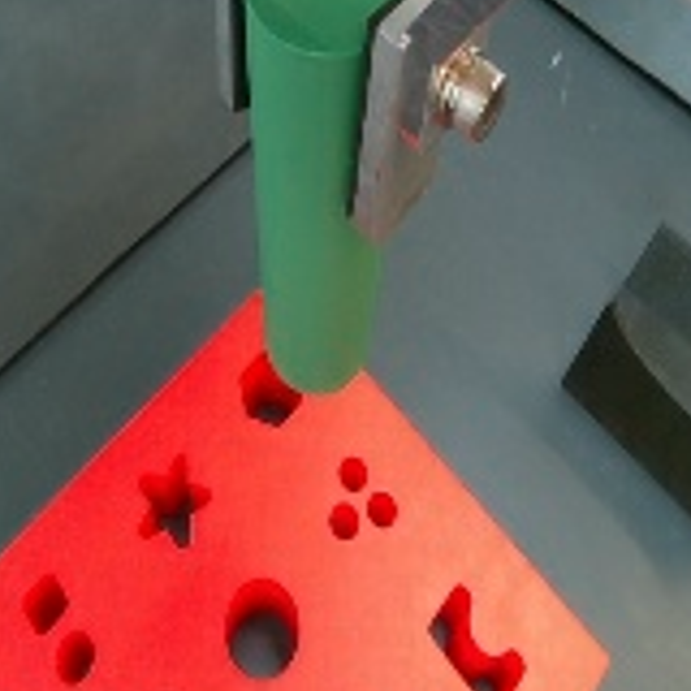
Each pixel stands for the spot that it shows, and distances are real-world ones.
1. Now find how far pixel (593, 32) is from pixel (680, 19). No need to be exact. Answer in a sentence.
distance from pixel (680, 19) to pixel (593, 32) is roughly 7 cm
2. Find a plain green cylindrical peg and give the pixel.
(313, 187)
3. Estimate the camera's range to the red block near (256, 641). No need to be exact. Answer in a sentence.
The estimated depth of the red block near (256, 641) from the camera is 36 cm.
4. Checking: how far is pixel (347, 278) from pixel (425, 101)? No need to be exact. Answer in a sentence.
The Euclidean distance from pixel (347, 278) to pixel (425, 101) measures 6 cm.
